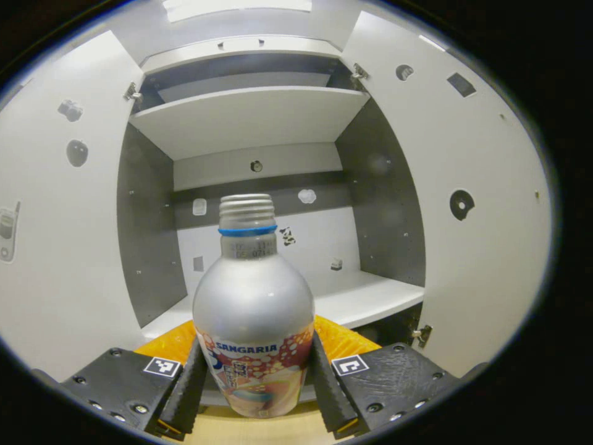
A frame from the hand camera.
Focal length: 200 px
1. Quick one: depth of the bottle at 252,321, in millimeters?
64 mm.
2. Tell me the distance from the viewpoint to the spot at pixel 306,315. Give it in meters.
0.079 m.
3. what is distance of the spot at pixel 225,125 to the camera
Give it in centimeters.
36.9 cm.
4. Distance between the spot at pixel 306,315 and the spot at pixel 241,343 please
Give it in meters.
0.031 m.
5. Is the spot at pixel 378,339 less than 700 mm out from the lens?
Yes.
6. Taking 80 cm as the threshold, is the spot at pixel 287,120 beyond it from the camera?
No.
